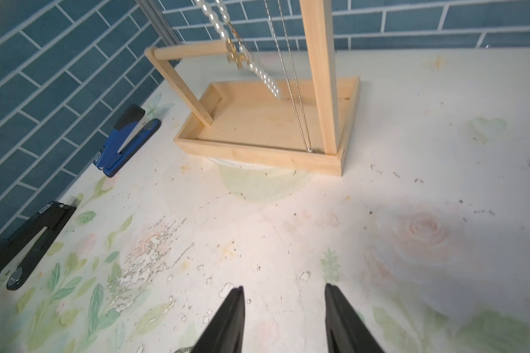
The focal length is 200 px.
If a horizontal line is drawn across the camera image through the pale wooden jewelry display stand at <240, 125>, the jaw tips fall below it.
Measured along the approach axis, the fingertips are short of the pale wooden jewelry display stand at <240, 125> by 33.9 centimeters.
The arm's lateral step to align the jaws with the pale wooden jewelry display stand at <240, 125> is 7.8 centimeters to the left.
